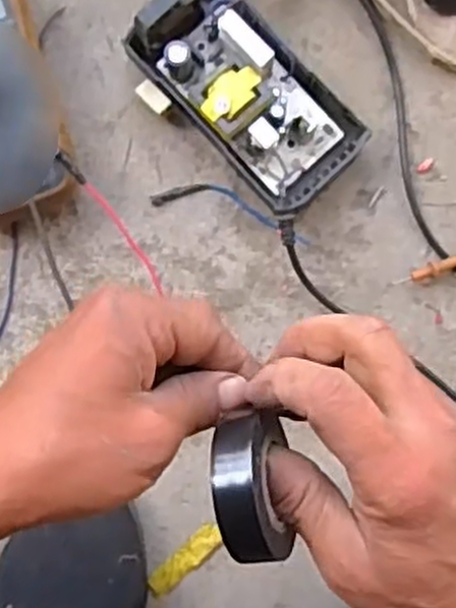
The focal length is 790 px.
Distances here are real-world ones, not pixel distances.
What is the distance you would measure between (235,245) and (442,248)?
154mm

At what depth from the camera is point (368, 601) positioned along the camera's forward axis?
307 mm

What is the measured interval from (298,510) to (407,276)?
30.6 cm

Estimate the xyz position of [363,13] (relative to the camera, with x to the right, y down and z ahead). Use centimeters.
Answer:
(10.1, -21.5, 58.7)

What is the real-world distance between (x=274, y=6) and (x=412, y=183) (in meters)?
0.166

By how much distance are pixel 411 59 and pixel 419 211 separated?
0.370ft

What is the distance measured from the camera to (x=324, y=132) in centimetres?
57.1

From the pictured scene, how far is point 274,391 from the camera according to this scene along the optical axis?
0.997 ft

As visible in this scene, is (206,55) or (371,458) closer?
(371,458)

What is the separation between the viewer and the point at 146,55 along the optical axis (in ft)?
1.825

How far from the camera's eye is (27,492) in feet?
0.902

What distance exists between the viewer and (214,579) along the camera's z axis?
1.859 feet

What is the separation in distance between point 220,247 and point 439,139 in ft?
0.601

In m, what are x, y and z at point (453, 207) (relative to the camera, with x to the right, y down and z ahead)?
(0.170, -0.072, 0.593)

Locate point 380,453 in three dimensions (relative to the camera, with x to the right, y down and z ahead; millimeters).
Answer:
(56, 55, 287)

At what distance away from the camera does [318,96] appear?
56.3 cm

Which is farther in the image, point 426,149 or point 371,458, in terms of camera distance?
point 426,149

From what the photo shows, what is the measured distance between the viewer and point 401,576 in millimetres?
296

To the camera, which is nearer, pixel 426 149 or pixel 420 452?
pixel 420 452

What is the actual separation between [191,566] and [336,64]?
38.2 centimetres

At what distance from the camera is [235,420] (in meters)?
0.337
